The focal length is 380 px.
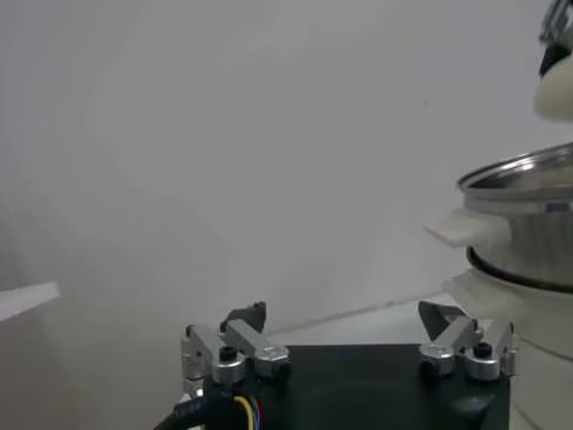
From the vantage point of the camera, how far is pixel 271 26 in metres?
0.609

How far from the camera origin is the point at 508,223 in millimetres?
263

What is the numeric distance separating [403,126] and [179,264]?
1.467 ft

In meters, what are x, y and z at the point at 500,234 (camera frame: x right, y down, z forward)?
(0.157, 0.014, 0.266)

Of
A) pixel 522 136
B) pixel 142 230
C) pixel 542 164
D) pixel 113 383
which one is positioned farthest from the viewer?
pixel 113 383

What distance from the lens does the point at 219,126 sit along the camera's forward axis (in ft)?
2.103

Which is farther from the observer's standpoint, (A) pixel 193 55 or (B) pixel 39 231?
(B) pixel 39 231

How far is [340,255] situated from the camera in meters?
0.657

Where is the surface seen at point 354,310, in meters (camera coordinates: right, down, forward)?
(0.121, 0.168, 0.670)

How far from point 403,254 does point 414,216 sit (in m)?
0.068

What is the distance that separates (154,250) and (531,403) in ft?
1.928

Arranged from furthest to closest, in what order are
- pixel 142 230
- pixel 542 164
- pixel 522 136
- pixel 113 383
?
pixel 113 383 → pixel 142 230 → pixel 522 136 → pixel 542 164

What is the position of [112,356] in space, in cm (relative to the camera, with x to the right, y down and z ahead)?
(-31.6, 26.0, 72.9)

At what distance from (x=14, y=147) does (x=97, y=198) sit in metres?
0.155

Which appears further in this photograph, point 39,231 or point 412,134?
point 39,231

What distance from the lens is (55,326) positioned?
0.728 metres

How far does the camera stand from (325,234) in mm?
654

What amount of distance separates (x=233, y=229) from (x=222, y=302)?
5.25 inches

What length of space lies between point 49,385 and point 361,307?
597 mm

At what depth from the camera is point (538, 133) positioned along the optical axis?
59.2cm

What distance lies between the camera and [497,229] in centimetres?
26.7

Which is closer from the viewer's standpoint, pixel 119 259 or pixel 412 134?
pixel 412 134

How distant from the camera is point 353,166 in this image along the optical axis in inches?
24.84
